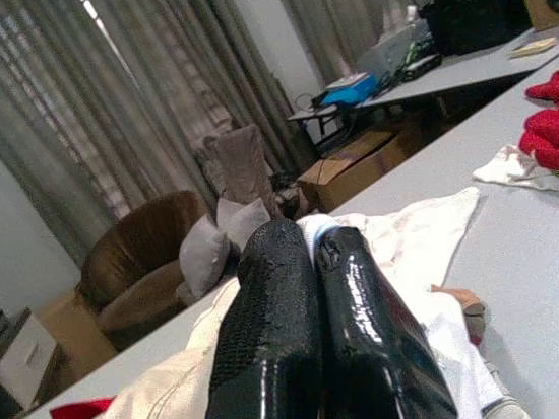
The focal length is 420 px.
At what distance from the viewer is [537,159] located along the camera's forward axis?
1.799ft

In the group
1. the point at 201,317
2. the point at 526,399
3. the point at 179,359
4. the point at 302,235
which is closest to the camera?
the point at 302,235

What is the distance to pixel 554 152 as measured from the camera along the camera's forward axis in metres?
0.522

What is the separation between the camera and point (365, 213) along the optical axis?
0.768 meters

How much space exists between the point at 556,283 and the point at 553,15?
108.3 cm

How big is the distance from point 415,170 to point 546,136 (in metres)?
0.272

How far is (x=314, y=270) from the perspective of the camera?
0.078 meters

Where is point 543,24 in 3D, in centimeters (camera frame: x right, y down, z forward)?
(75.9, -53.3, 119.3)

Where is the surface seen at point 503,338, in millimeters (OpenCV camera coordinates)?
(207, 120, 385)

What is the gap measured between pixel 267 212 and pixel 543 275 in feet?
3.584

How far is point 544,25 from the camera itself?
3.914 feet

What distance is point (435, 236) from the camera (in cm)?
57.9

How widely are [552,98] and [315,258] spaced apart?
87.3 cm

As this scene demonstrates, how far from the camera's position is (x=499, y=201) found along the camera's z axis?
586 millimetres

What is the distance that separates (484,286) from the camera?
45.6cm

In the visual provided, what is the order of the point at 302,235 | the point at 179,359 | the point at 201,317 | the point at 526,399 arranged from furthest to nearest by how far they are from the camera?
the point at 201,317, the point at 179,359, the point at 526,399, the point at 302,235

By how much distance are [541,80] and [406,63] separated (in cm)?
73.1

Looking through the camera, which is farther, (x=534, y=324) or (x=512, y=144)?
(x=512, y=144)

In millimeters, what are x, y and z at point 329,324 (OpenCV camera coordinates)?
(8, 18, 66)

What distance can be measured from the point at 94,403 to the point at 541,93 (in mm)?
903

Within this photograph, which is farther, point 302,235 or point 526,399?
point 526,399

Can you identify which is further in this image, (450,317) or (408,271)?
(408,271)

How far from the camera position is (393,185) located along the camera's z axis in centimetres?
82.0
